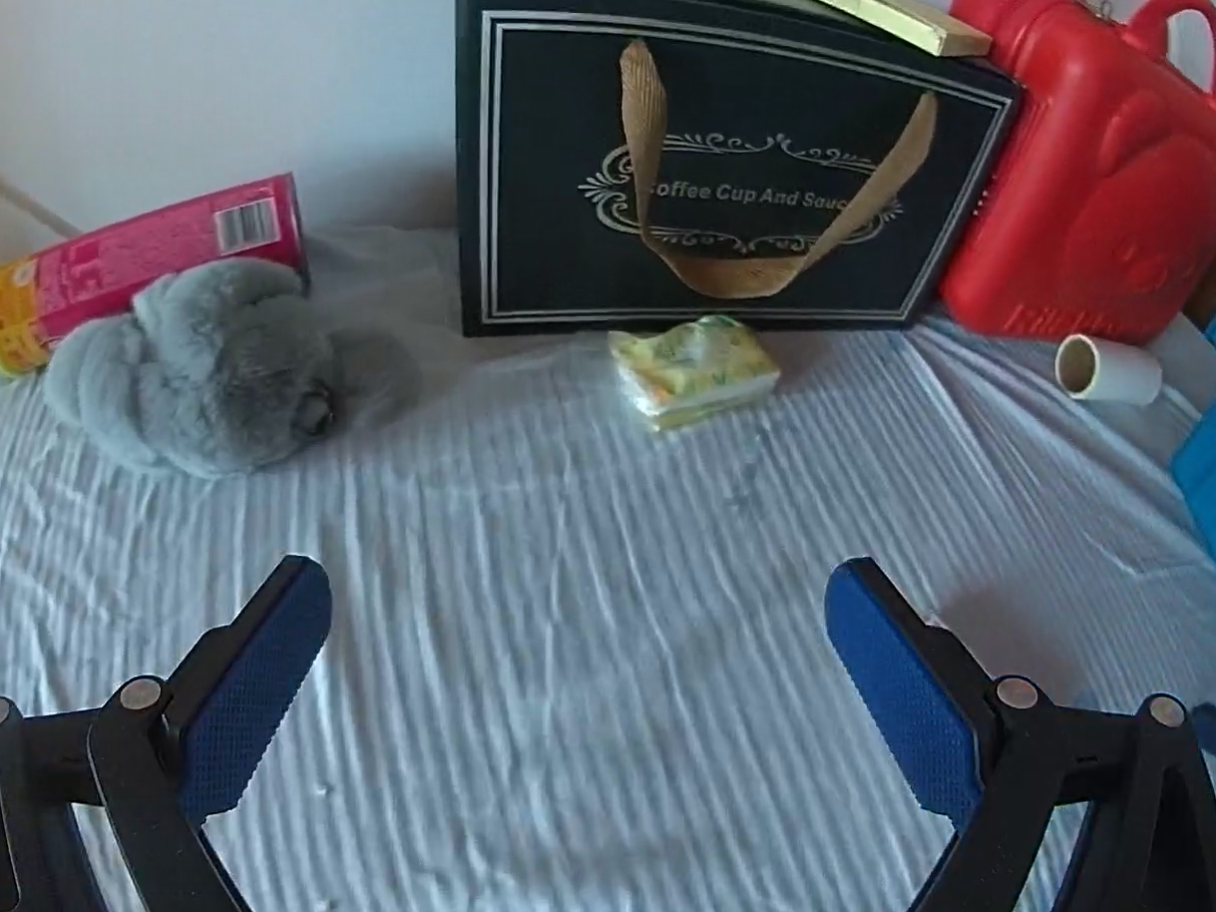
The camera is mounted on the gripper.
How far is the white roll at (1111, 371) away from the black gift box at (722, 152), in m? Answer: roughly 0.337 m
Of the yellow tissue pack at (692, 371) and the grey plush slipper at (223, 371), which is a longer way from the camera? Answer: the yellow tissue pack
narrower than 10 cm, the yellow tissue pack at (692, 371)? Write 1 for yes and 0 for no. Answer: 1
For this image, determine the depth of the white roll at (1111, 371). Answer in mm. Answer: roughly 319 mm
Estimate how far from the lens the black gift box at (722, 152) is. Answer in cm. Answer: roughly 25.4 cm
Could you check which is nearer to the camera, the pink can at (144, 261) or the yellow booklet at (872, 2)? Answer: the yellow booklet
